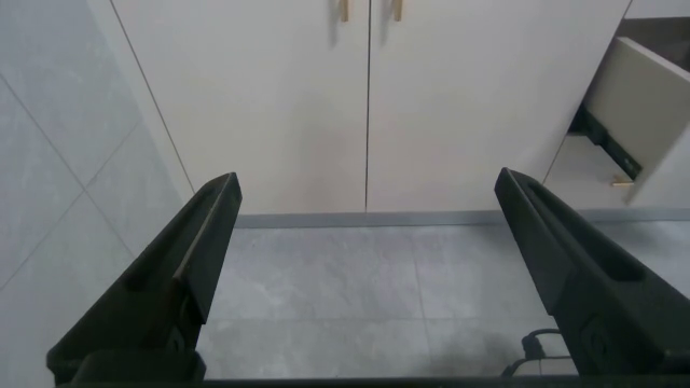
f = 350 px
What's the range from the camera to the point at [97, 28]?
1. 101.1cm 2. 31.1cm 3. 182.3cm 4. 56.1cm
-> 4. 56.1cm
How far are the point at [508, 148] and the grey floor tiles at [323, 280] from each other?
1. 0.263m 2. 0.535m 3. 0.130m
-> 2. 0.535m
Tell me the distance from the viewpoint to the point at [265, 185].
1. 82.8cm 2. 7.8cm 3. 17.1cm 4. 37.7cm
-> 1. 82.8cm
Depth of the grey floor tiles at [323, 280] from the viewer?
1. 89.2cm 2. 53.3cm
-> 1. 89.2cm
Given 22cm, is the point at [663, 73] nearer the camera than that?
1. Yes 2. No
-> 2. No
